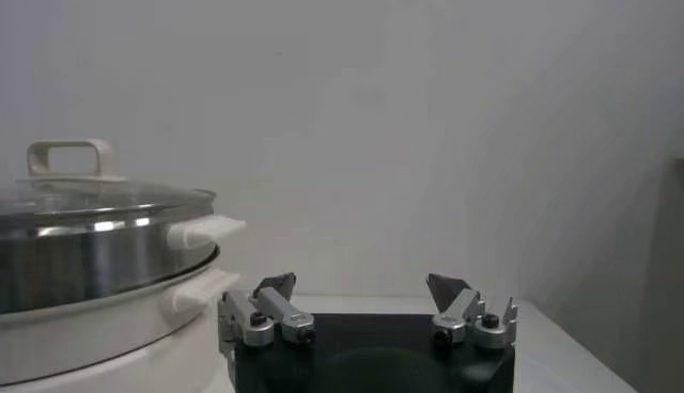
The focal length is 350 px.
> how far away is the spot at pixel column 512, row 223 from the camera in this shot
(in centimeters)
64.8 cm
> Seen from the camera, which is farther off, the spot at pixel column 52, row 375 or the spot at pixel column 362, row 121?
the spot at pixel column 362, row 121
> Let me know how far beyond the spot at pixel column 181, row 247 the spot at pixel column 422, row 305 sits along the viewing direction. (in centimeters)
30.3 cm
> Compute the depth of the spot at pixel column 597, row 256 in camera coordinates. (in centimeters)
64.1 cm
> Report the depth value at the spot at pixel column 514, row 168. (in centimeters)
63.7 cm
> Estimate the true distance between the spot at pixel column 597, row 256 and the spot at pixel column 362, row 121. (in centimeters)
50.2 cm
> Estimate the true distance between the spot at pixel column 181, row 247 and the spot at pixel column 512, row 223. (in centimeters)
56.4 cm
